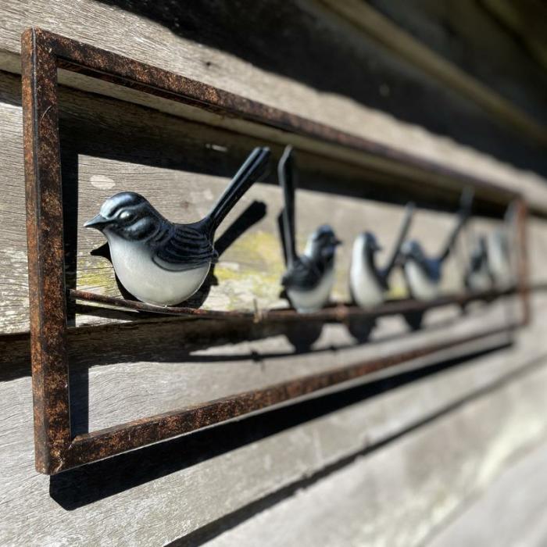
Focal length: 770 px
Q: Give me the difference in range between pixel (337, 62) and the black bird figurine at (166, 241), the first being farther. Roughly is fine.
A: 22 cm
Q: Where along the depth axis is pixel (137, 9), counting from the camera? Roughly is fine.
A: 52 cm
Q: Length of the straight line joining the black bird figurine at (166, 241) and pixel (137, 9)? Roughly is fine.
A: 16 cm
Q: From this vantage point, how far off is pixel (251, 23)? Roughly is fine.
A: 61 cm
